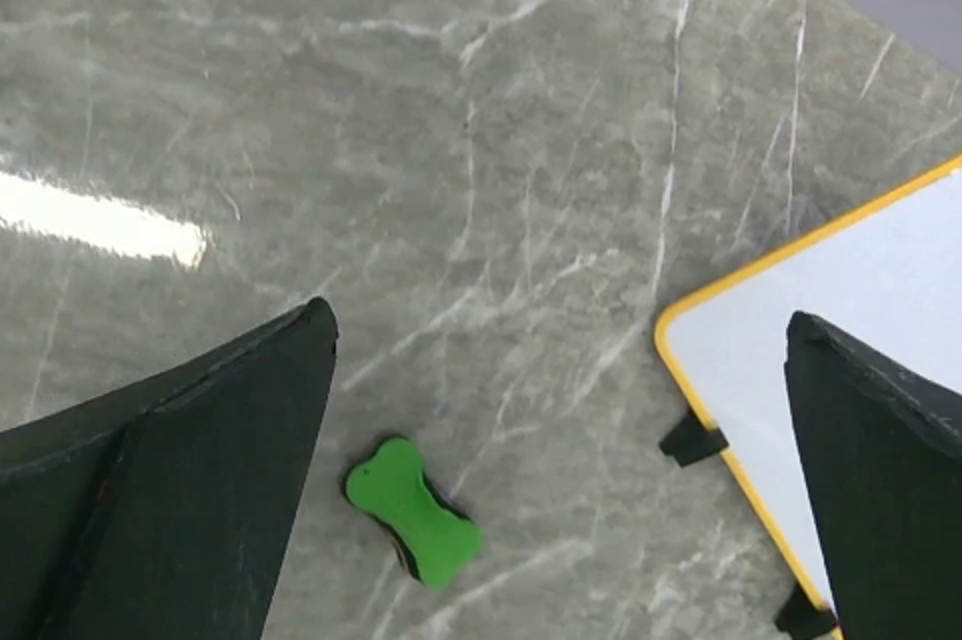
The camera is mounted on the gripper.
Question: quick check: the whiteboard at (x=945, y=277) left or right of the tool tip
Answer: Right

Question: quick check: the green eraser left or right of the tool tip
Answer: Left

Question: Along the approach direction, how far must the gripper still advance to reach the green eraser?
Answer: 4 cm

Question: How much reach is still needed along the approach axis to get level with the whiteboard?
Answer: 17 cm

